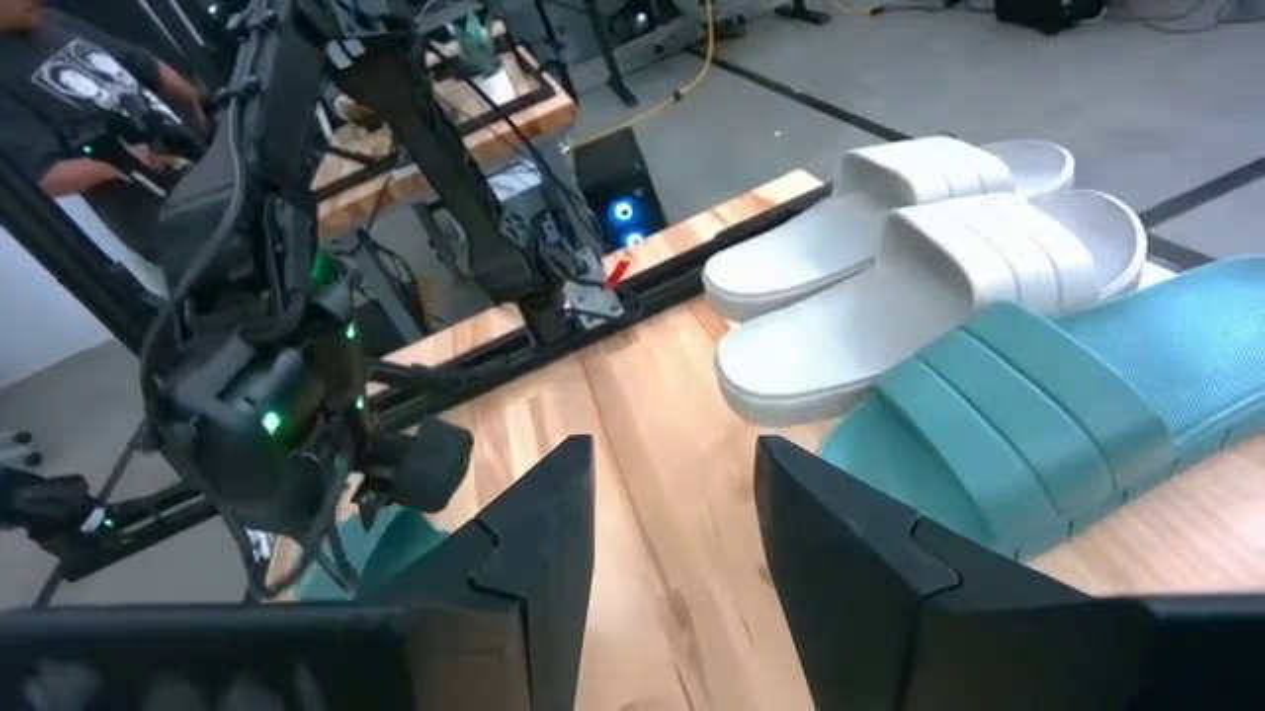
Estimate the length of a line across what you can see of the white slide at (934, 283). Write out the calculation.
Real size ≈ 25.6 cm
Endpoints: (718, 376), (1123, 203)
Size in the image = √((1123 − 718)² + (376 − 203)²) = 440 px
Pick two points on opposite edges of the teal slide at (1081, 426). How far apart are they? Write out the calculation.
Real size ≈ 9.1 cm
Endpoints: (1015, 306), (1122, 502)
Size in the image = √((1122 − 1015)² + (502 − 306)²) = 223 px
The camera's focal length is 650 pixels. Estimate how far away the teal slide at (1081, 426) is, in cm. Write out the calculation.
Depth = focal length × real size ÷ size in the image = 650 × 9.1 ÷ 223 = 26.5 cm
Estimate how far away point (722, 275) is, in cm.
45.0
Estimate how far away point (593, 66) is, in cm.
446.7
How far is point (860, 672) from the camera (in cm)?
7.1
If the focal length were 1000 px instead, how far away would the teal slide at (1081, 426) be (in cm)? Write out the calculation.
Depth = focal length × real size ÷ size in the image = 1000 × 9.1 ÷ 223 = 40.8 cm
